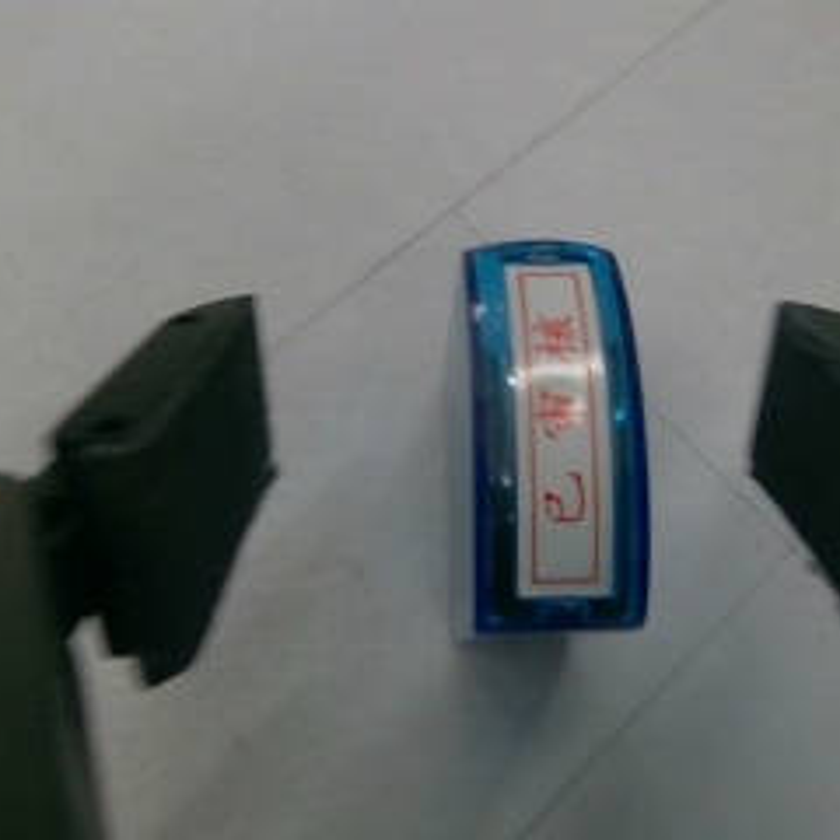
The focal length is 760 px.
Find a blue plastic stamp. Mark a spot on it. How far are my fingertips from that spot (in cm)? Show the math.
Where the fingertips would meet: at (495, 387), depth ≈ 10.8 cm
Blue plastic stamp: at (540, 383), depth ≈ 8.4 cm
Forward = object depth − fingertip depth = 8.4 − 10.8 = -2.4 cm
Right of the fingertips ≈ 0.4 cm
Down from the fingertips ≈ 0.1 cm
Straight-line distance = √(forward² + right² + down²) = √((-2.4)² + 0.4² + 0.1²) = 2.4 cm
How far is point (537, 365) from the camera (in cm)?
8.5
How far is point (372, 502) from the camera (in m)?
0.136
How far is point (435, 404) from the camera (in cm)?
14.1
